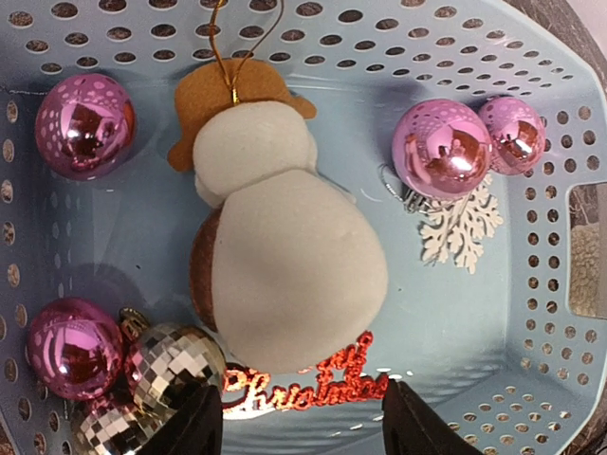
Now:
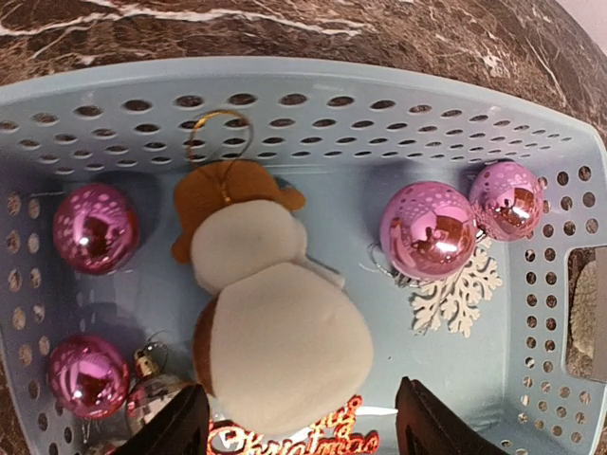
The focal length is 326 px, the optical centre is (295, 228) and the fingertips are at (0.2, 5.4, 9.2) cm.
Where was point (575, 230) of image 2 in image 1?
[576, 167]
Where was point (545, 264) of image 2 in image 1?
[547, 202]
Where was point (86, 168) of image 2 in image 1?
[78, 65]
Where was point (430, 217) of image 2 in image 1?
[447, 130]
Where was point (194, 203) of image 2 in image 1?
[199, 102]
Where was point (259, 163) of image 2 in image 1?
[271, 66]
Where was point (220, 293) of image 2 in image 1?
[225, 201]
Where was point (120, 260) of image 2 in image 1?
[111, 160]
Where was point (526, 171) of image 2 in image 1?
[529, 106]
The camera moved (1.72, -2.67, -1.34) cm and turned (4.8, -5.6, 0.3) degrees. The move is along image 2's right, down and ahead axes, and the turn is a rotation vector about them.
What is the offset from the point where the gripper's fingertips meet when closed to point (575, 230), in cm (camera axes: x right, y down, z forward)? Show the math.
Match in image 1: (576, 167)
Lens distortion: too large to triangulate
Depth by eye ≈ 13.9 cm
Right of the camera ≈ 16.1 cm
Down from the camera ≈ 0.1 cm
From the fingertips = (right, down, depth) − fingertips = (16.1, 0.1, 13.9) − (0.2, 5.4, 9.2) = (15.9, -5.3, 4.7) cm
Is that point where the fingertips would close? no
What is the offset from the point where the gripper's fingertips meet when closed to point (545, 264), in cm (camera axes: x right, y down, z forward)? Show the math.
Match in image 1: (547, 202)
Lens distortion: too large to triangulate
Depth by eye ≈ 15.9 cm
Right of the camera ≈ 15.5 cm
Down from the camera ≈ 2.2 cm
From the fingertips = (right, down, depth) − fingertips = (15.5, 2.2, 15.9) − (0.2, 5.4, 9.2) = (15.3, -3.2, 6.7) cm
Is that point where the fingertips would close? no
